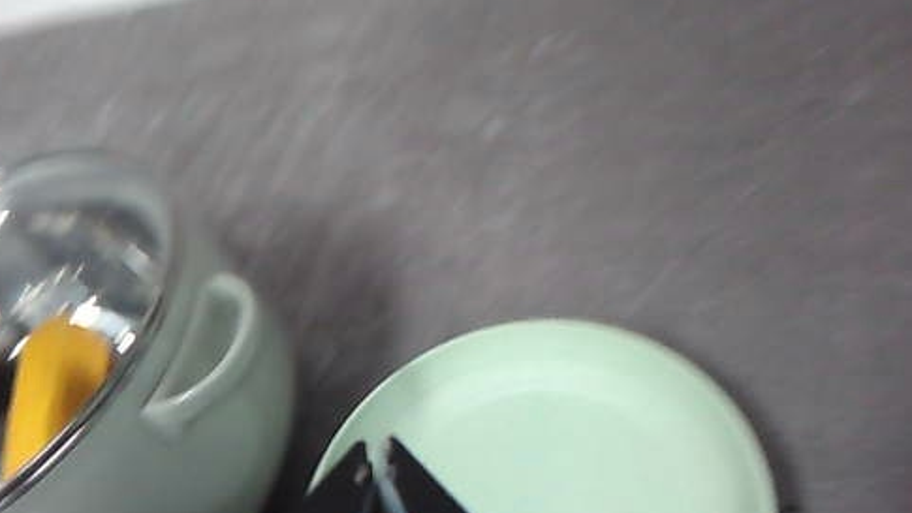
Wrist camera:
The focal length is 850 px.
Along the gripper's pointing direction, the plate @ <570, 489> lies ahead of the fingertips by 8.1 inches.
To center on the plate @ <570, 489>, the arm must translate right.
To grasp the steamer @ <119, 489>, the jaws have to slide left.
The forward offset of the steamer @ <119, 489> from the gripper's fingertips along the tool axis is 6.9 inches.
